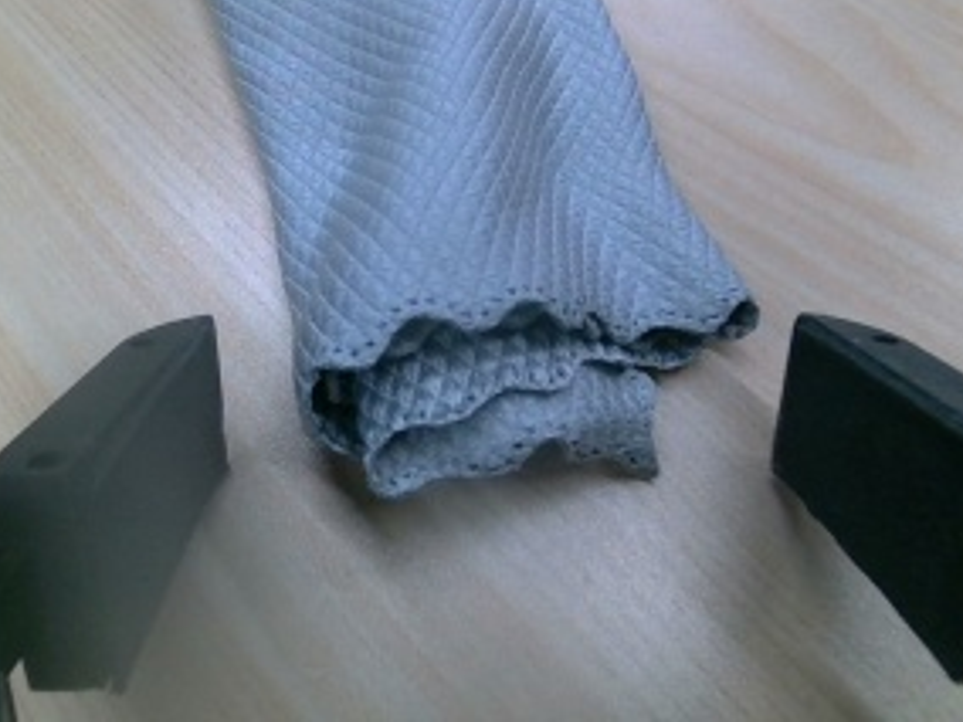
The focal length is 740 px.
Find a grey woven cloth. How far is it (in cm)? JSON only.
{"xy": [510, 276], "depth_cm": 9.0}
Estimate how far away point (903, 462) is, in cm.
7.1
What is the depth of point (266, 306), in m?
0.119
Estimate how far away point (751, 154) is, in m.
0.132
